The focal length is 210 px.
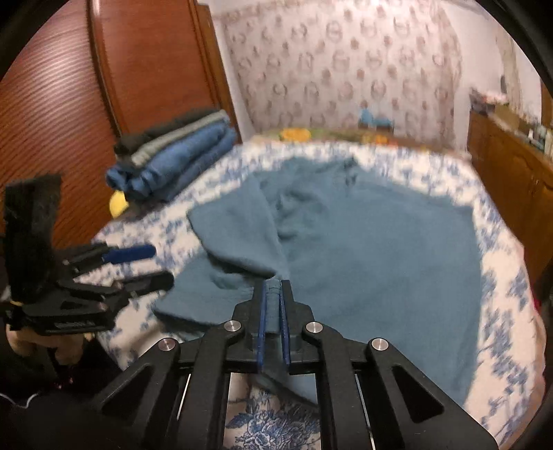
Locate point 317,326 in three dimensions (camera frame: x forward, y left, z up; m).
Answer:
(0.077, -0.019, -0.038)

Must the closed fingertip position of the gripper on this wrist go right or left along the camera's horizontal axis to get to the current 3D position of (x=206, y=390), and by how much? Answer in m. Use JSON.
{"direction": "left", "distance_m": 0.019}

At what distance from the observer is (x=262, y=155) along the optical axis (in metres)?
0.42

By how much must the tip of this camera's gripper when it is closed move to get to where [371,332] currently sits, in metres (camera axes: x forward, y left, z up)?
(0.001, -0.073, -0.039)

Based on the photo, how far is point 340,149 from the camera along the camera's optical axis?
38.4 centimetres

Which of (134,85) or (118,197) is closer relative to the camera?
(118,197)

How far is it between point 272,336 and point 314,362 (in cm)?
8.0

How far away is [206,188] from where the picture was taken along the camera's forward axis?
363 mm

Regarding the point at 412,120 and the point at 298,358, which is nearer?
the point at 298,358

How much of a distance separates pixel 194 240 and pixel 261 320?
0.20 metres

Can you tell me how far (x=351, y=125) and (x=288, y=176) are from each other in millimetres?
1931

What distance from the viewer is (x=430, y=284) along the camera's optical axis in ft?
0.47

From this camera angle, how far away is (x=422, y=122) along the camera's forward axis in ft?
4.63

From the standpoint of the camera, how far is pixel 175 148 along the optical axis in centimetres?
33.7

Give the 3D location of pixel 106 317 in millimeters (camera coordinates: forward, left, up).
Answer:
(101, 110, -59)

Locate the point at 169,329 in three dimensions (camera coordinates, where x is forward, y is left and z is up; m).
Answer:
(0.167, 0.094, -0.093)

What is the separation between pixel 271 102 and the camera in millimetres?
1966

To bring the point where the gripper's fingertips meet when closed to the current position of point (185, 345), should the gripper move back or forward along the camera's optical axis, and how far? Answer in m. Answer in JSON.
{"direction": "back", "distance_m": 0.061}

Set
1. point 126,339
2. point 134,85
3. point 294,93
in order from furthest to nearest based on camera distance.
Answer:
point 294,93
point 134,85
point 126,339

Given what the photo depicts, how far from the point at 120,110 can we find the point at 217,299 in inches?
38.06

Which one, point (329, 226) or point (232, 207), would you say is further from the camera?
point (232, 207)

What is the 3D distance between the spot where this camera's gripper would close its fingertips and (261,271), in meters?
0.05

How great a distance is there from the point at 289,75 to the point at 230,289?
2.19 m

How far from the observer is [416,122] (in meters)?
1.45

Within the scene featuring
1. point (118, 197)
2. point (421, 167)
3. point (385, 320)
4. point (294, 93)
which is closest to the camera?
point (385, 320)

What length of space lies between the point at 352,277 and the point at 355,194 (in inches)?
5.10

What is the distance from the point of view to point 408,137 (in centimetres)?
159.4
